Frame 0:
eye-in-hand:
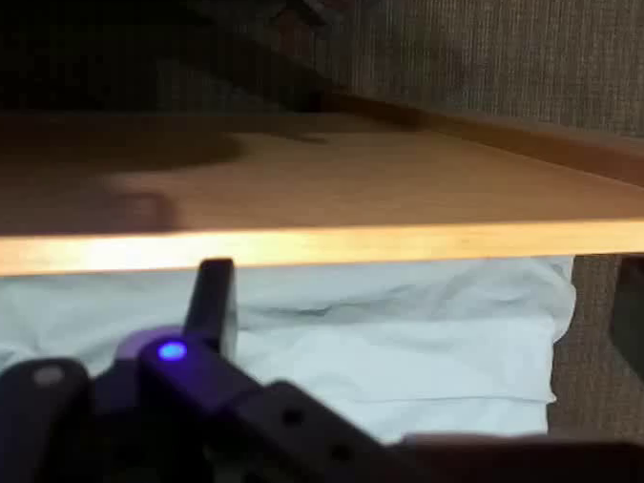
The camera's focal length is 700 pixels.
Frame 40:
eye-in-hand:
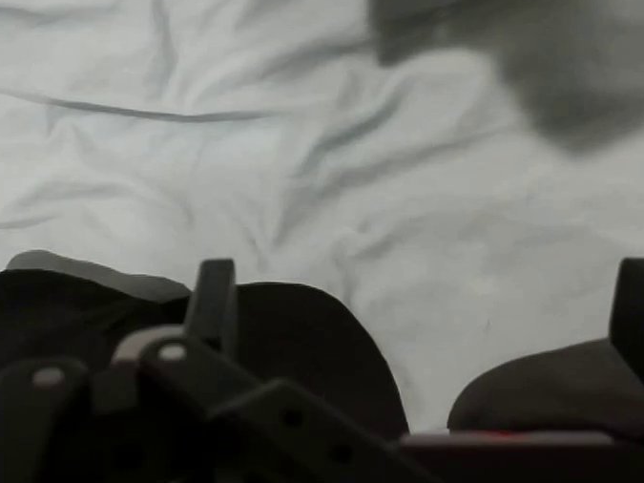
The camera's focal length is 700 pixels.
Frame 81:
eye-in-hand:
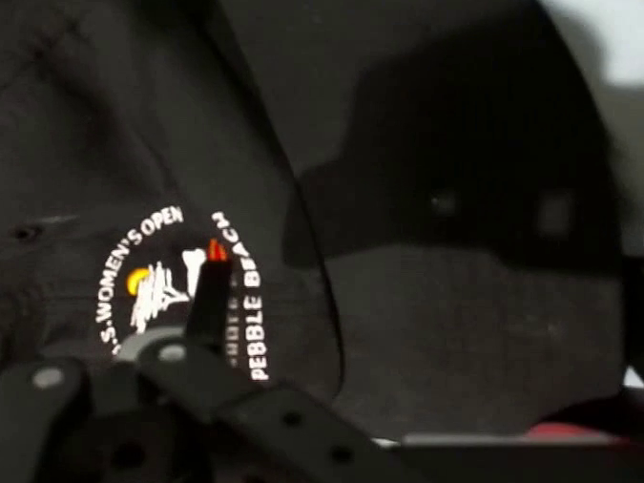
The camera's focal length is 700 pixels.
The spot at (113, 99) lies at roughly 19.3 cm from the camera.
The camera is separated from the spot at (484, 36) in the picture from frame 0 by 100.7 cm.
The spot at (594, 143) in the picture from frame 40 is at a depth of 31.0 cm.
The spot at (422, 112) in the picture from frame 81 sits 16.8 cm from the camera.
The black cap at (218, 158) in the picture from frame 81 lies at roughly 18.6 cm from the camera.
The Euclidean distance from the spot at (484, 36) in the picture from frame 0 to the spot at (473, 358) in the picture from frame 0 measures 59.8 cm.
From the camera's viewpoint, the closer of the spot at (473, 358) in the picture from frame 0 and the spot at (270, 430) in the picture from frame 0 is the spot at (270, 430) in the picture from frame 0.
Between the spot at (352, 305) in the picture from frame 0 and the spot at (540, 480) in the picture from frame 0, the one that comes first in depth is the spot at (540, 480) in the picture from frame 0.
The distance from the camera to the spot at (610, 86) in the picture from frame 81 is 14.6 cm.
